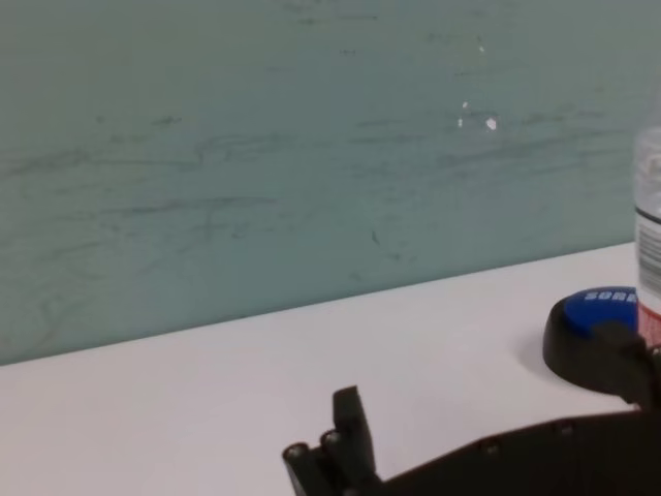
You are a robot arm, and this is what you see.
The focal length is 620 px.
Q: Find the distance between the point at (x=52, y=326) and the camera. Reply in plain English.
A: 0.482 m from the camera.
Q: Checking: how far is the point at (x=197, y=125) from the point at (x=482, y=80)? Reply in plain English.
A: The distance is about 0.223 m.
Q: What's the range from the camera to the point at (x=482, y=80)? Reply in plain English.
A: About 0.491 m from the camera.
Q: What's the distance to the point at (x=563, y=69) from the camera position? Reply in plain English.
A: I'd say 0.501 m.
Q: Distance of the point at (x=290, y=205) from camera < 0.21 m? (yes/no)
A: no
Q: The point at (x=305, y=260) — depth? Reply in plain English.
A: About 0.506 m from the camera.
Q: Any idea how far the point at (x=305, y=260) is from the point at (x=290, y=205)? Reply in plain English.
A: My estimate is 0.048 m.
